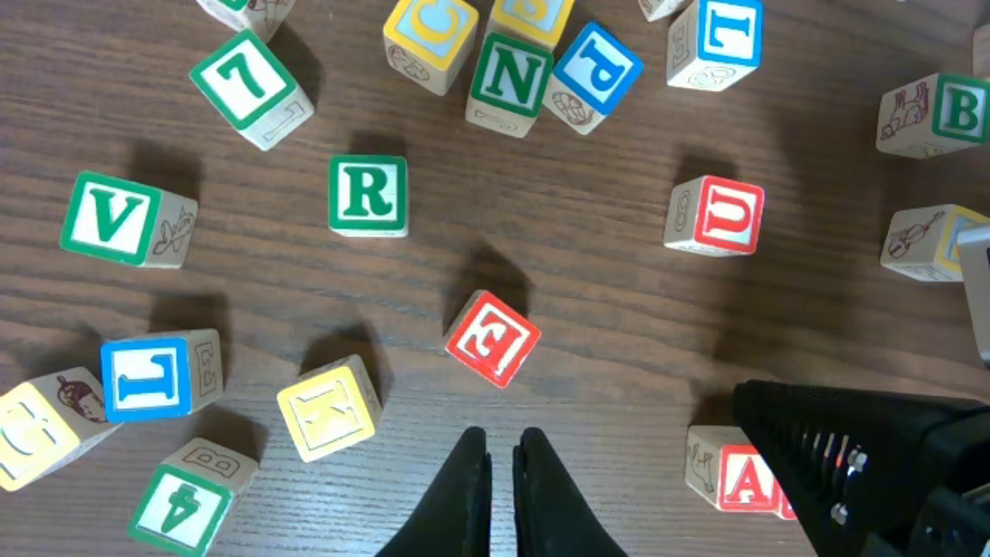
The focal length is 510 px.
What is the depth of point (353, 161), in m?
0.196
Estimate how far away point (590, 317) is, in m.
0.240
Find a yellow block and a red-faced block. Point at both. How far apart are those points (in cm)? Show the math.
Yellow block: at (328, 416), depth ≈ 19.5 cm
Red-faced block: at (492, 338), depth ≈ 20.4 cm
Offset across the image ≈ 7.0 cm
Depth offset = 20.4 − 19.5 = 0.9 cm
Straight-line distance = √(offset across the image² + depth offset²) = √(7.0² + 0.9²) = 7.1 cm
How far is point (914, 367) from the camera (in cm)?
26.4
